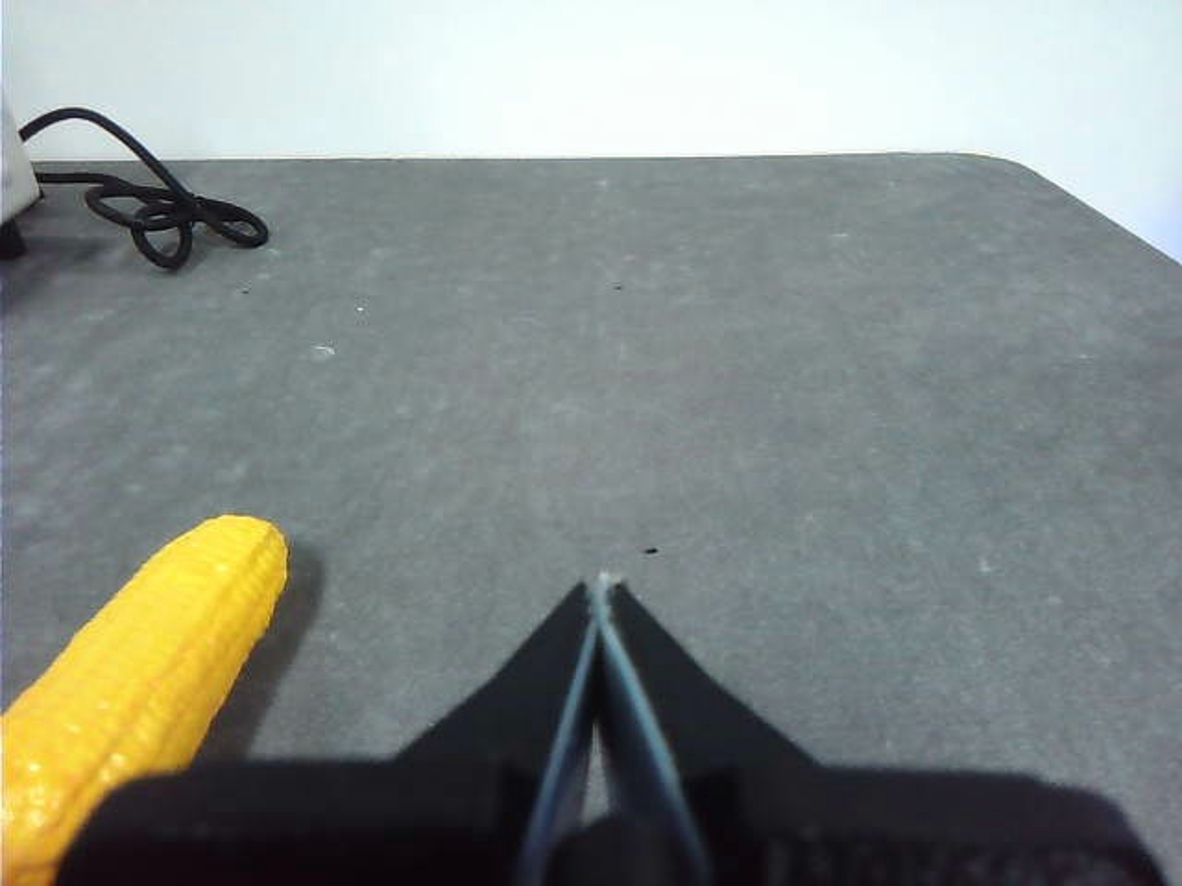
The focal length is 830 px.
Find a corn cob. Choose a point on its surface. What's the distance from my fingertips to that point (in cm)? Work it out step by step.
Where the fingertips would meet: at (604, 600), depth ≈ 13.4 cm
Corn cob: at (124, 706), depth ≈ 20.6 cm
Forward = object depth - fingertip depth = 20.6 - 13.4 = 7.2 cm
Right of the fingertips ≈ -11.8 cm
Down from the fingertips ≈ 4.0 cm
Straight-line distance = sqrt(forward^2 + right^2 + down^2) = sqrt(7.2^2 + (-11.8)^2 + 4.0^2) = 14.4 cm
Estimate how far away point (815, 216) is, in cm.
62.3
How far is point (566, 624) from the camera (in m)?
0.110
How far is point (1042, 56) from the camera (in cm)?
69.8
